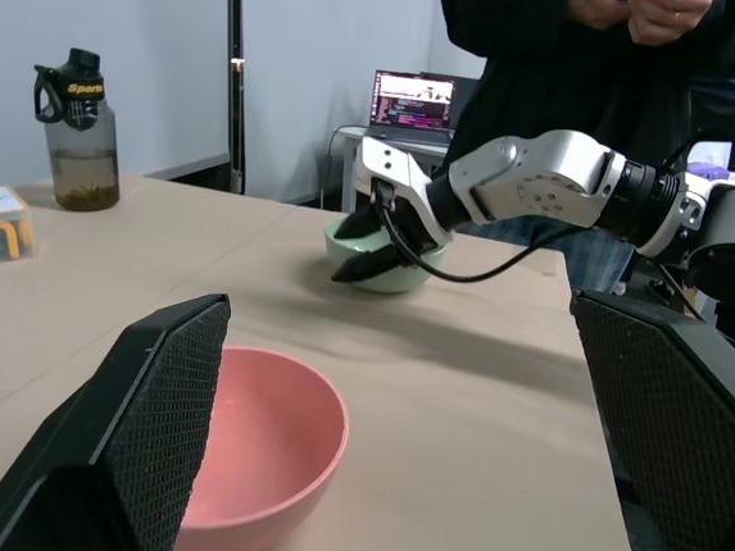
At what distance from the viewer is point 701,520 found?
0.067 meters

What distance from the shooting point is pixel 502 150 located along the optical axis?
1.287 feet

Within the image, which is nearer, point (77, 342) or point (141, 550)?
point (141, 550)

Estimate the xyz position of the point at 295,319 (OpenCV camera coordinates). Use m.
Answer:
(-0.064, 0.040, 0.459)

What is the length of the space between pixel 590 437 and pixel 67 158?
2.181ft

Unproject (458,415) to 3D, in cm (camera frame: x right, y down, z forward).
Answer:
(6.4, 9.8, 35.8)

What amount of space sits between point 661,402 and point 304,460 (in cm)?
24.0

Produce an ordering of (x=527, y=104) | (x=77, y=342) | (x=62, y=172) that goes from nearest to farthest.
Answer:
(x=77, y=342) < (x=62, y=172) < (x=527, y=104)

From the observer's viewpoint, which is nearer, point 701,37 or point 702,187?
point 702,187

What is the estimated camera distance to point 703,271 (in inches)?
13.53

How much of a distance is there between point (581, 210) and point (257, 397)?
26.0cm

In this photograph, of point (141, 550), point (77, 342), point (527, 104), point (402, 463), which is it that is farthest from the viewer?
point (527, 104)

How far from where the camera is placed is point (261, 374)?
314 millimetres

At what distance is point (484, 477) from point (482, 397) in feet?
0.252

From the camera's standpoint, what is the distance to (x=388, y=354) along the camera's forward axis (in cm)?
41.8

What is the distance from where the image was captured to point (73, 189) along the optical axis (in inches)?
25.94

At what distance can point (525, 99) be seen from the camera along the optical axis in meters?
0.848

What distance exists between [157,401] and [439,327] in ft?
1.338

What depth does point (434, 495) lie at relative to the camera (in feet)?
0.963

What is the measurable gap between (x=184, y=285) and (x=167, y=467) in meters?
0.459

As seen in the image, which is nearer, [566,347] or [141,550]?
[141,550]

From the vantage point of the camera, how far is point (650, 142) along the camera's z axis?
2.615 feet

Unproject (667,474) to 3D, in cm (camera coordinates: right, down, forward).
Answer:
(4.3, 2.9, 7.3)
